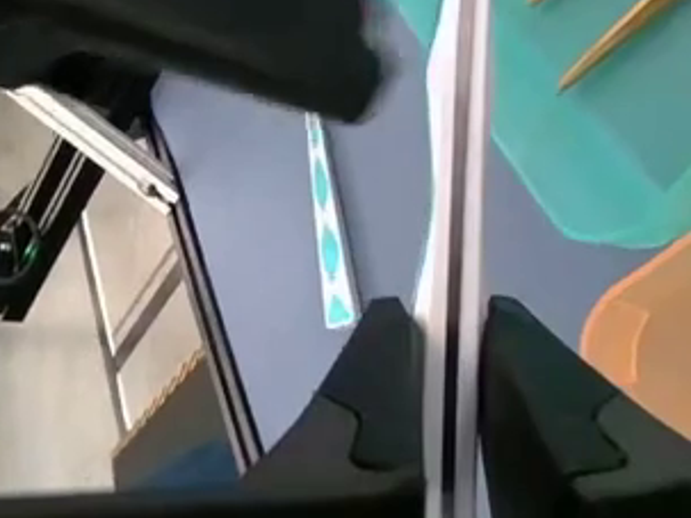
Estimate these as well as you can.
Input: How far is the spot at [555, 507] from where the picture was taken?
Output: Approximately 65 mm.
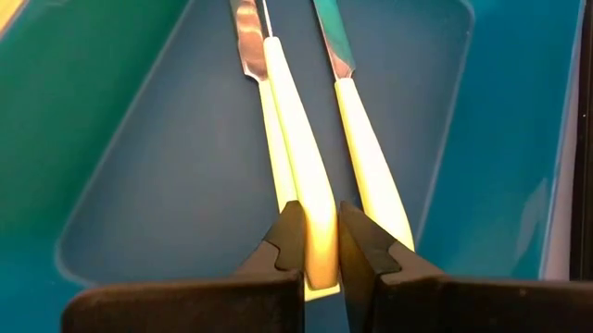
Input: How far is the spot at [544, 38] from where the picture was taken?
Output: Approximately 128 mm.
